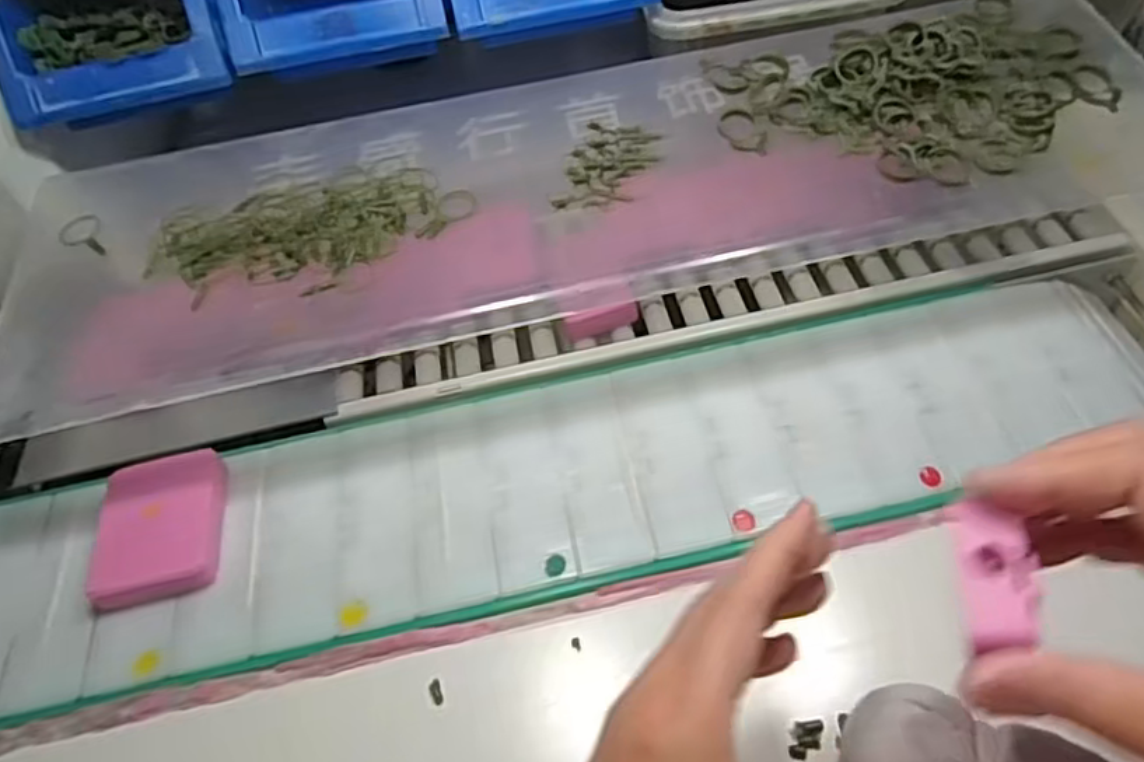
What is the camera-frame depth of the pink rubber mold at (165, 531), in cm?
41.7
